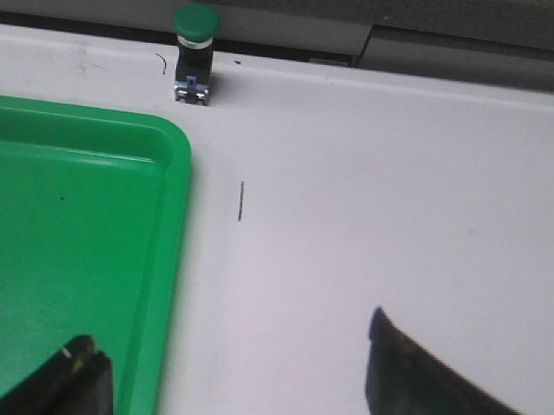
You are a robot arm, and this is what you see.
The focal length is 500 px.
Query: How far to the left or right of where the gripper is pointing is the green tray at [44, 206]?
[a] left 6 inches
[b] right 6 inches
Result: [a]
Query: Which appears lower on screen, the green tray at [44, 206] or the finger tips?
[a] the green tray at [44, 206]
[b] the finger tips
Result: [b]
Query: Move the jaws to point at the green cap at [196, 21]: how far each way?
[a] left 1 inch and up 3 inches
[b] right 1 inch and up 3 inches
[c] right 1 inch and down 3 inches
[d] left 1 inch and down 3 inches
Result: [a]
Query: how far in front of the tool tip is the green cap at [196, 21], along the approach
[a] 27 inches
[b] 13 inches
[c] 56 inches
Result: [b]
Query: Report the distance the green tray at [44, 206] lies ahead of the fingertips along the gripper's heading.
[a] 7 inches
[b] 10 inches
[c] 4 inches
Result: [b]
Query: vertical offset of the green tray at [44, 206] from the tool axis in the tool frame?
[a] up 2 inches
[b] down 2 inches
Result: [b]
